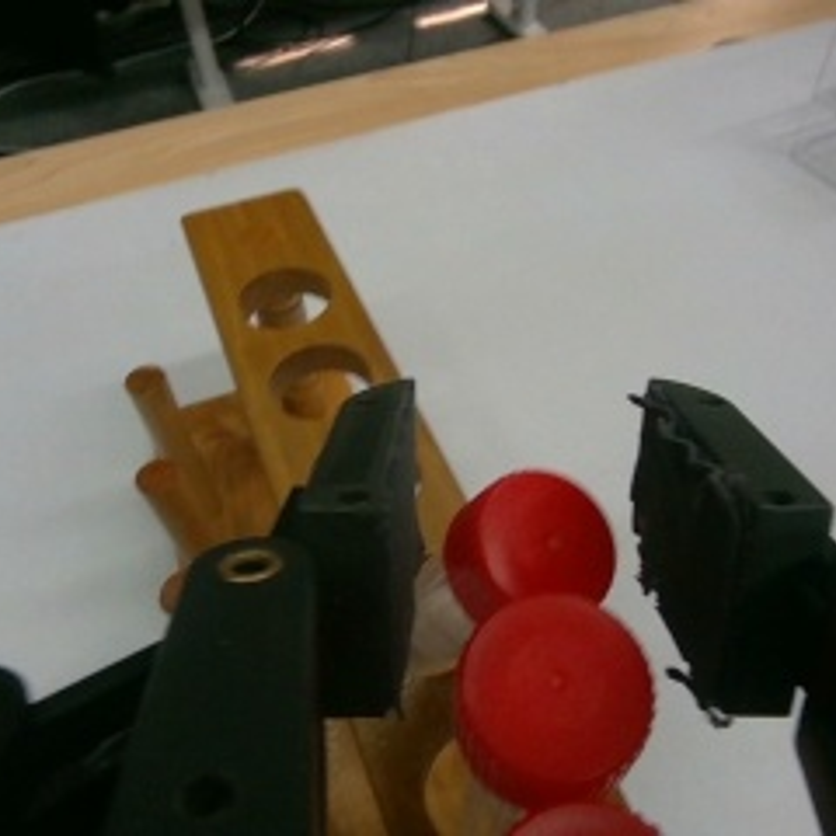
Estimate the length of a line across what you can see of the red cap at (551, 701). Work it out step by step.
Physical span ≈ 1.9 cm
Edge pixels: (458, 701), (653, 701)
Span in pixels = 653 − 458 = 195 px
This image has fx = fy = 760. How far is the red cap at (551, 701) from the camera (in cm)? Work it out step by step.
Distance from the camera = focal length × physical span ÷ span in pixels = 760 × 1.9 ÷ 195 = 7.4 cm
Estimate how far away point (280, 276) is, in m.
0.194
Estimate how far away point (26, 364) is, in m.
0.288
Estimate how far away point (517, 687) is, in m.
0.074
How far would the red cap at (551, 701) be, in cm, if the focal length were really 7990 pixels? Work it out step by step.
Distance from the camera = focal length × physical span ÷ span in pixels = 7990 × 1.9 ÷ 195 = 77.9 cm
